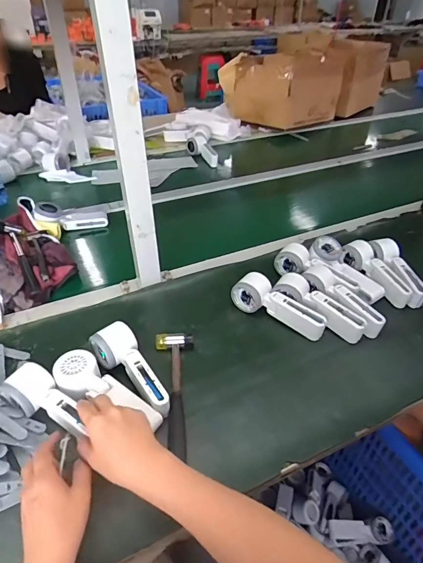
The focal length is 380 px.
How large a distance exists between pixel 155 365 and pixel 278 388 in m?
0.194

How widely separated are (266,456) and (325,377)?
16.8cm

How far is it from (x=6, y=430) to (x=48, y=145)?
3.213 ft

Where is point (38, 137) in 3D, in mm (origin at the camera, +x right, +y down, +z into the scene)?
(-565, -471, 1238)

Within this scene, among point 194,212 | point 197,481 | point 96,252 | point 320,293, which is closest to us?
point 197,481

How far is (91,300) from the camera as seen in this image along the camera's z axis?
2.371ft

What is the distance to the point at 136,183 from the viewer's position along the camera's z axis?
597 mm

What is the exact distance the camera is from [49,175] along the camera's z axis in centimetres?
113.2

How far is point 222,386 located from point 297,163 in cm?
132.1

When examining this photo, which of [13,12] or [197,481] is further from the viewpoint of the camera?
[13,12]

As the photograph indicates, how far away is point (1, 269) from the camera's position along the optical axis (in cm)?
73.6

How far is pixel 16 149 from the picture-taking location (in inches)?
45.50

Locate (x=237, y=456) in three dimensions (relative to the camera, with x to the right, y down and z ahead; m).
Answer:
(0.032, 0.218, 0.472)

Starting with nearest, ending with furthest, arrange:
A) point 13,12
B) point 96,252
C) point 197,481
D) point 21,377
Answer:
1. point 197,481
2. point 21,377
3. point 96,252
4. point 13,12

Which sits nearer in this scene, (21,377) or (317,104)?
(21,377)

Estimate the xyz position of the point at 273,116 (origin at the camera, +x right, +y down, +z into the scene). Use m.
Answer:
(0.245, -0.655, 1.499)

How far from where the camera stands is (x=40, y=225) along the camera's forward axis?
870 millimetres

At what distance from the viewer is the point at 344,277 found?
720mm

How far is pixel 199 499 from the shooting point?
0.380m

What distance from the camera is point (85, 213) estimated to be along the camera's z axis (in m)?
0.935

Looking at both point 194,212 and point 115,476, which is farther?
point 194,212

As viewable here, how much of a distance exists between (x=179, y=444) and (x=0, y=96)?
69.44 inches

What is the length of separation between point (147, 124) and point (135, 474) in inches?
58.95
